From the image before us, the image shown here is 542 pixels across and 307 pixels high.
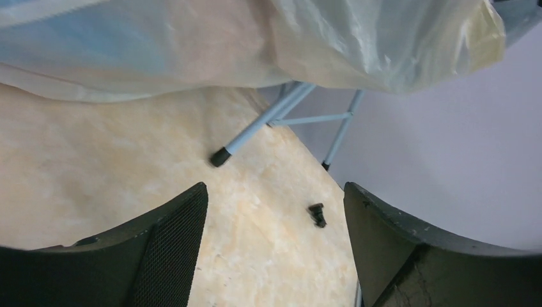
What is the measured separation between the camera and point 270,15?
0.189 metres

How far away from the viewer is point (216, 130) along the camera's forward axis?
41.1cm

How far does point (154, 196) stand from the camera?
0.975 ft

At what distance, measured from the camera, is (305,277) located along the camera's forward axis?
39.9 cm

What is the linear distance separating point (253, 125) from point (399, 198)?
42.7 centimetres

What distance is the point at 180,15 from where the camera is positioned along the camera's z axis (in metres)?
0.187

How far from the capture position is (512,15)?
0.651 feet

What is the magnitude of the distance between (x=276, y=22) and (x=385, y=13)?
2.89 inches

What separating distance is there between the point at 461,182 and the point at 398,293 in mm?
581

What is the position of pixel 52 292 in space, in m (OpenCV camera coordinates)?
(-0.041, 0.026, 0.050)

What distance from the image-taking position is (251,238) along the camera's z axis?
363 millimetres

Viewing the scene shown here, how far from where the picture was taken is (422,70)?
21.2cm

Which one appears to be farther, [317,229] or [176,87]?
[317,229]

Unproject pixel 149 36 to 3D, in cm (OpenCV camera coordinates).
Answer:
(-9.1, -8.4, 19.8)

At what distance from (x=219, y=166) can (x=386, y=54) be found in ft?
0.840

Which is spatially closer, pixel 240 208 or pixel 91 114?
pixel 91 114

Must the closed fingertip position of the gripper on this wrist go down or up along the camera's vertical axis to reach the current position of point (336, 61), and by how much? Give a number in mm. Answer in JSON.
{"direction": "up", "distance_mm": 89}

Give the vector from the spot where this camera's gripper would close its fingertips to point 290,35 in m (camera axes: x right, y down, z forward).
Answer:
(0.011, -0.104, 0.050)

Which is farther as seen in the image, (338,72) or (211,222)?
(211,222)

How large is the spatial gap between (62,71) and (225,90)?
0.272 m

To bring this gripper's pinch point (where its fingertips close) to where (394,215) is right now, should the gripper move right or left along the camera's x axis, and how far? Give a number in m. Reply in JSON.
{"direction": "right", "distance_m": 0.042}

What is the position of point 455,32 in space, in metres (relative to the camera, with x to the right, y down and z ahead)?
(0.115, -0.078, 0.175)

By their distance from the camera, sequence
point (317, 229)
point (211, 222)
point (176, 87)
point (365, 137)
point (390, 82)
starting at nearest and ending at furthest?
point (390, 82) → point (176, 87) → point (211, 222) → point (317, 229) → point (365, 137)

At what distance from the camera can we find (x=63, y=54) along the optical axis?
200 mm

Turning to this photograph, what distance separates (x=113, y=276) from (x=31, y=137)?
10.08 inches

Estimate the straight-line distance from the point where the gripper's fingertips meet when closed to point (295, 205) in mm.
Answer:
321

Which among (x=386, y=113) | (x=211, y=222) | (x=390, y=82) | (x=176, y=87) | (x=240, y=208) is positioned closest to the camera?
(x=390, y=82)
